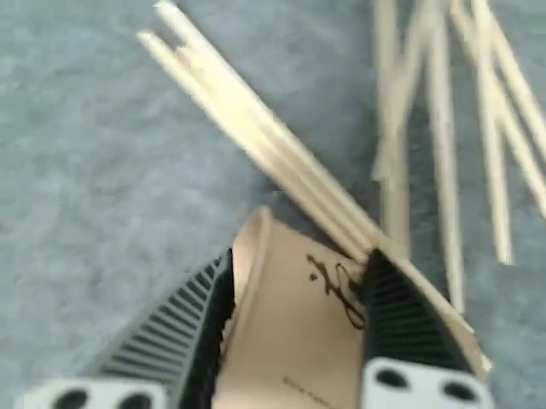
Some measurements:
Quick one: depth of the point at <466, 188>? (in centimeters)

16.8

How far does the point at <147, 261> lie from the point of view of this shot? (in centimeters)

16.6

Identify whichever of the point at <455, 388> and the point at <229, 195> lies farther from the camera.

point at <229, 195>

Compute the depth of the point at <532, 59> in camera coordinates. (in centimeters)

16.4

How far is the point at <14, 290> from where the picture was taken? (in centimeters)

16.7

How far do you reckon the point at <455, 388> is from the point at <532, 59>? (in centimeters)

15.5

